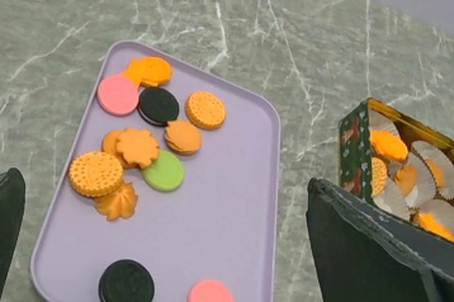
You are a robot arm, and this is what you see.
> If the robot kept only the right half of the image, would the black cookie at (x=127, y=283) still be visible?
no
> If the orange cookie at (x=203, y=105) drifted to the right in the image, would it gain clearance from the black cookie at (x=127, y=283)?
yes
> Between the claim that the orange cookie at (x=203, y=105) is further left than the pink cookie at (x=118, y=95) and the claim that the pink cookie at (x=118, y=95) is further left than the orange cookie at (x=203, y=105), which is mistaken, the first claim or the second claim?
the first claim
